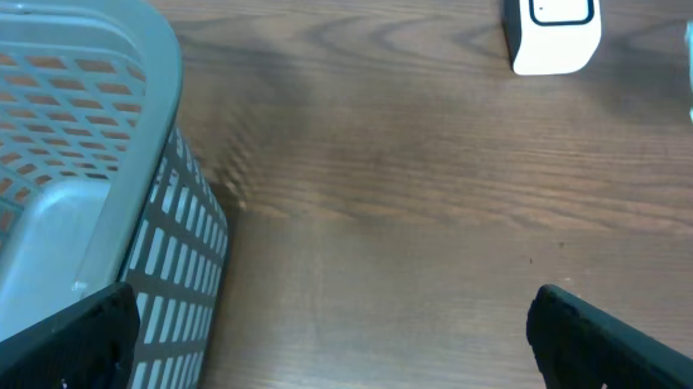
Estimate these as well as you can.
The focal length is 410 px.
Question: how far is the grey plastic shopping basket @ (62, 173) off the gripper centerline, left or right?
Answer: Left: 28.8cm.

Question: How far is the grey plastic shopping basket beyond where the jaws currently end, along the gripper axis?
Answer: 31.8cm.

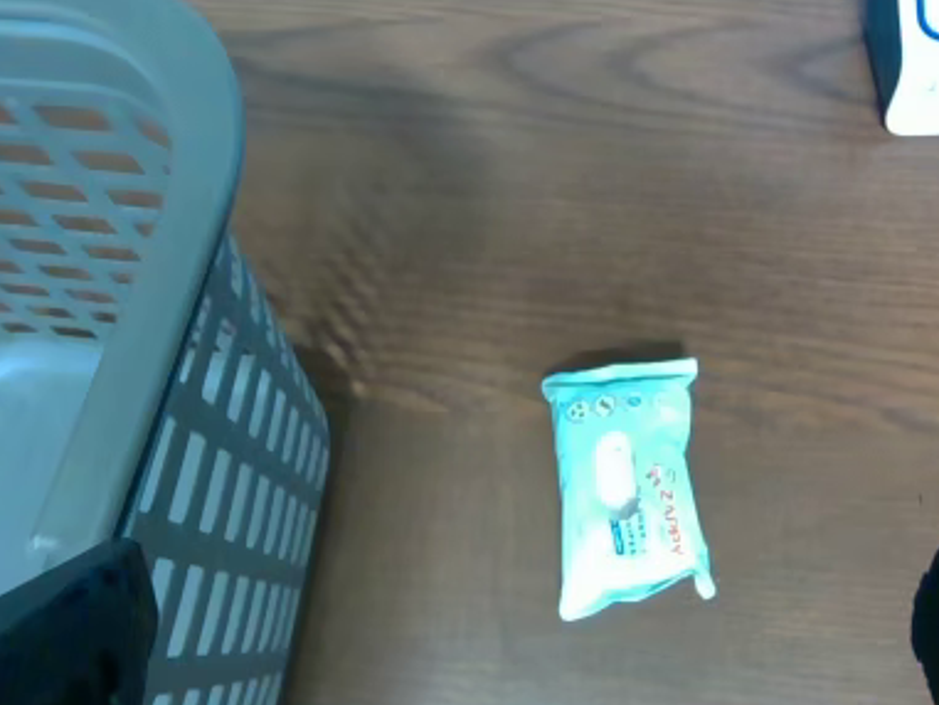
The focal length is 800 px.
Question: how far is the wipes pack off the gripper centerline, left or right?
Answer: Right: 5.3cm.

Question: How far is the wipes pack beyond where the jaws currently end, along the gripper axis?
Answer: 22.9cm.

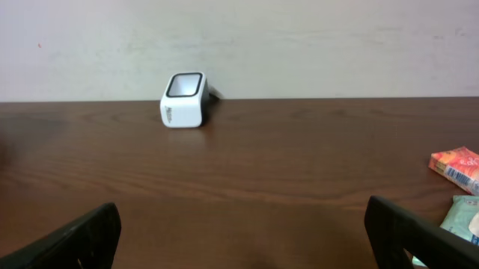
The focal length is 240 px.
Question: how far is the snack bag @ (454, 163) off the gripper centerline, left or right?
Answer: Right: 29.6cm.

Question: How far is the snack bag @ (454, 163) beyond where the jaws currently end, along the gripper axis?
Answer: 21.2cm.

